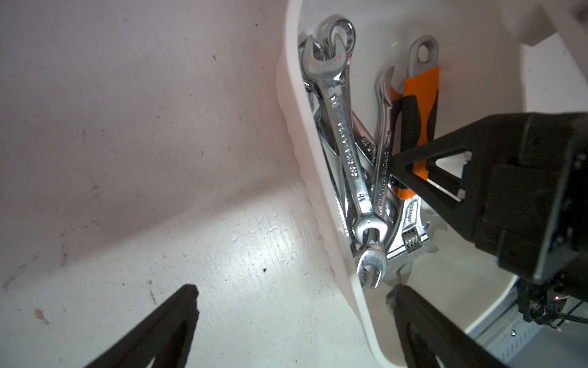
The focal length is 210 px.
**Is the wrench seen at (325, 72) leftward or rightward of the gripper?
(a) right (b) left**
a

**The wrench seen at (325, 72) is how far from the camera?
(a) 4.0 inches (b) 2.8 inches (c) 5.7 inches (d) 8.1 inches**
c

**Where is the wrench seen at (325, 72) vertically relative to where my hand is pointing, in the wrist camera image?
(a) up by 3.4 inches (b) down by 3.4 inches**
a

